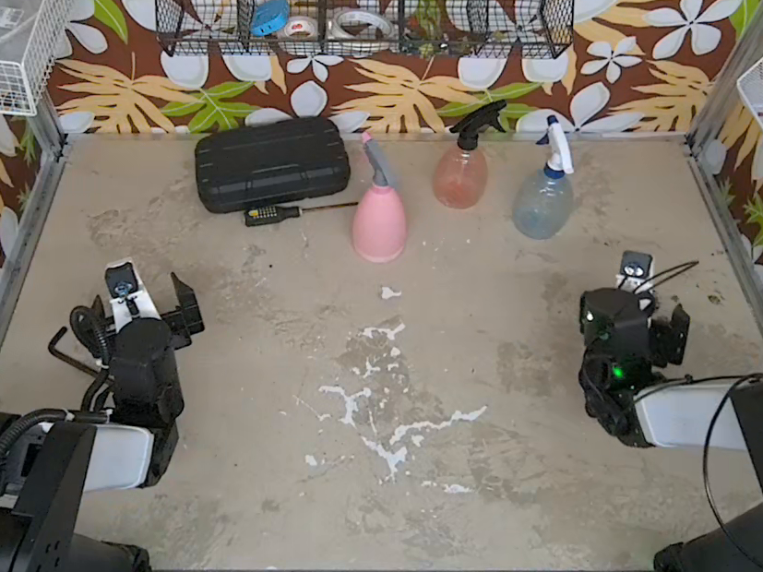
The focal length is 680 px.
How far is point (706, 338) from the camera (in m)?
0.990
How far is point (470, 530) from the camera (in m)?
0.822
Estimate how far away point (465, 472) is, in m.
0.863
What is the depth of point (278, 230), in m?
1.096
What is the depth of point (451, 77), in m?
1.173
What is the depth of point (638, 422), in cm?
68.8
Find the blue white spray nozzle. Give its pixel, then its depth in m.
(557, 141), 0.989 m
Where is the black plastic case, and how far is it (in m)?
(265, 163), 1.118 m
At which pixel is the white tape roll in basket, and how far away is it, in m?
(354, 23), 1.002 m
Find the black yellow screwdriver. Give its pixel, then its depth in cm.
(254, 215), 109.2 cm
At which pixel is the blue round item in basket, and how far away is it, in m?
(268, 17), 0.968 m
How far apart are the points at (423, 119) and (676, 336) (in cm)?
58.4
